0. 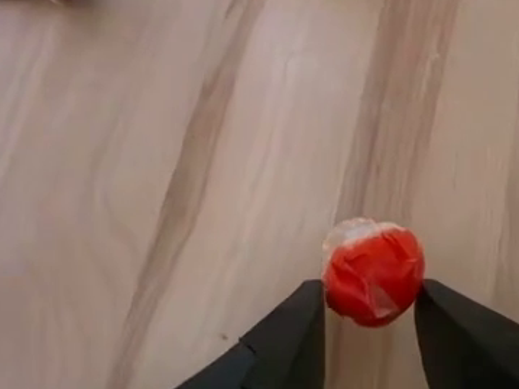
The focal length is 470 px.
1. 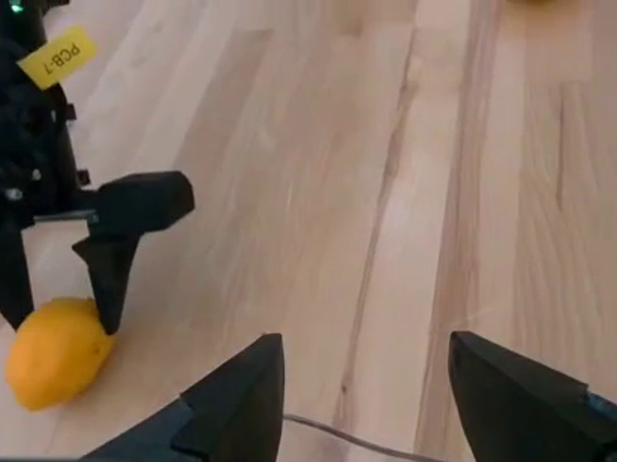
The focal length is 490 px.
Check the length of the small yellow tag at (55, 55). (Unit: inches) 1.5 inches
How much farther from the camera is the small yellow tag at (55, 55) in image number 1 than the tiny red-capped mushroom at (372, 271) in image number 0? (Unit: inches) 6.5 inches
